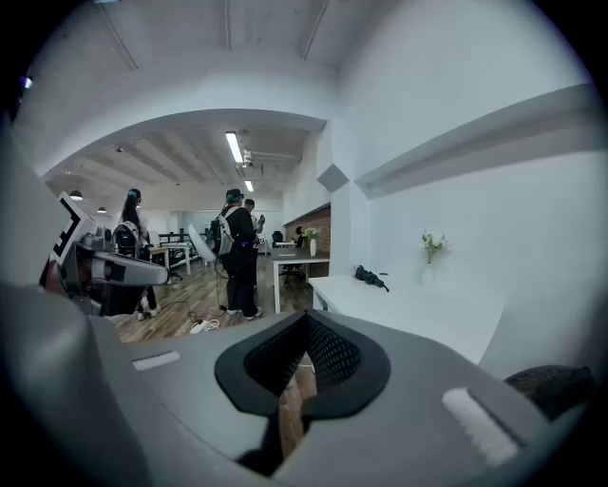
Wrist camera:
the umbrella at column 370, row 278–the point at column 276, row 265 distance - 3.7 ft
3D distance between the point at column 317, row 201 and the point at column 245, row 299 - 5.5 ft
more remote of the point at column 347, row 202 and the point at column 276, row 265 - the point at column 276, row 265
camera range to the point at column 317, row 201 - 7.0 ft
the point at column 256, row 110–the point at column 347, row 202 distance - 4.0 ft
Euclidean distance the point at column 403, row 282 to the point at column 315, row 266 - 6.2 ft
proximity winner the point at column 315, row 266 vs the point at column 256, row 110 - the point at column 256, row 110
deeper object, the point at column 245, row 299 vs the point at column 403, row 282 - the point at column 245, row 299
